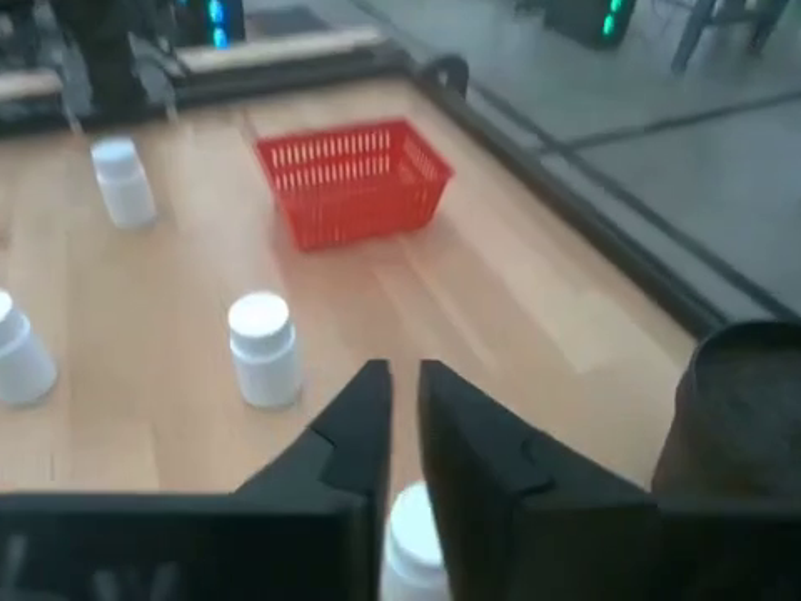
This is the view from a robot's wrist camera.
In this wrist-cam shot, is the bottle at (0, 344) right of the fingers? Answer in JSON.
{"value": false}
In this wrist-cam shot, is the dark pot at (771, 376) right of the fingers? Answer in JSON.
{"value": true}
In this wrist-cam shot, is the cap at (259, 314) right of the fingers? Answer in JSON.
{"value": false}
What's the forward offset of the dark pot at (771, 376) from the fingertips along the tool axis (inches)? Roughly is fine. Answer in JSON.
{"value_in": 6}
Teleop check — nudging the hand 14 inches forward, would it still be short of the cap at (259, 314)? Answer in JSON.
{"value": false}
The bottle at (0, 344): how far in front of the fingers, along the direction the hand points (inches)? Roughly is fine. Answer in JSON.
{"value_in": 8}
